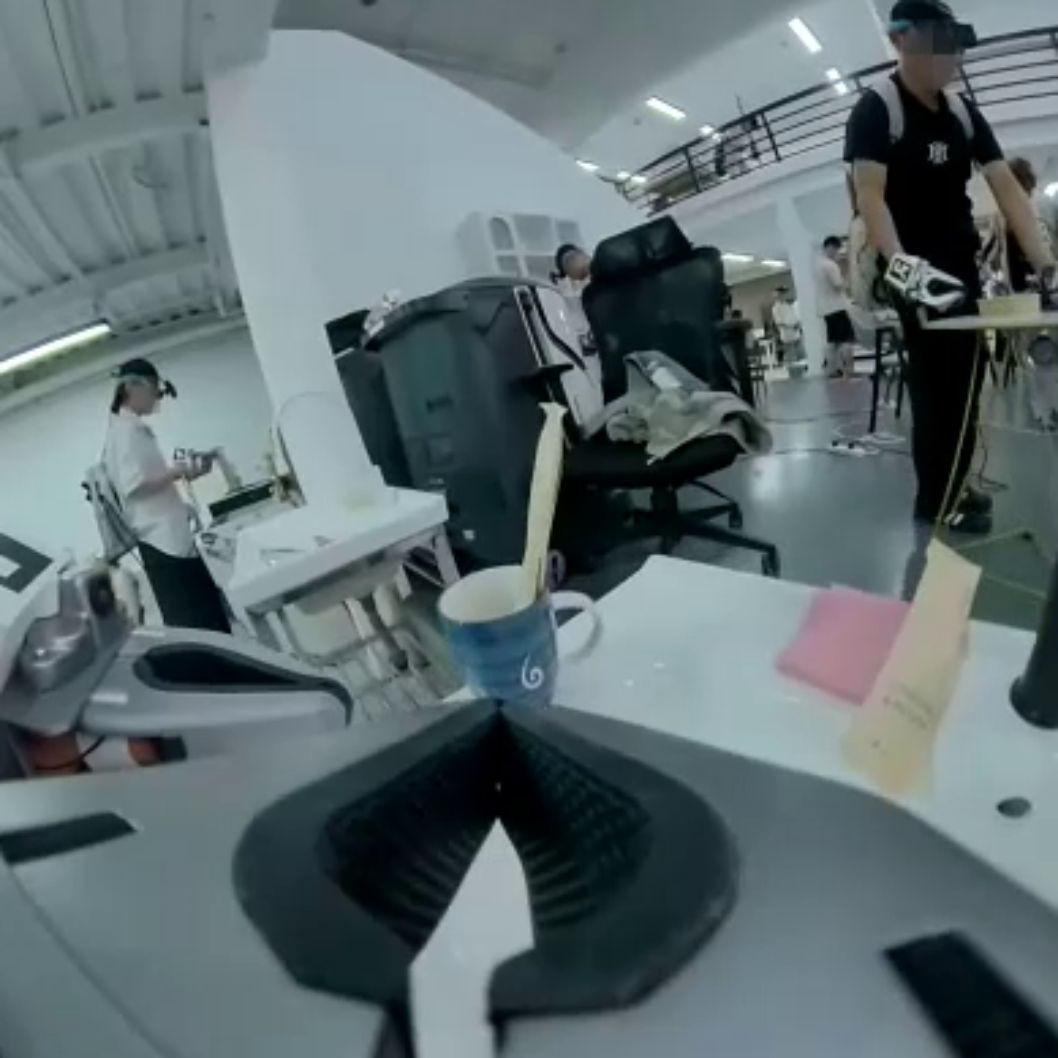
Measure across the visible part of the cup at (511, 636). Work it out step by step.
Real span ~ 9.0 cm
Edge pixels: (438, 604), (560, 657)
Apparent span = sqrt((560 - 438)**2 + (657 - 604)**2) = 133 px
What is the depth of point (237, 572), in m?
0.785
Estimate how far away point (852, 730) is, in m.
0.180
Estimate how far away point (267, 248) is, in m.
1.231
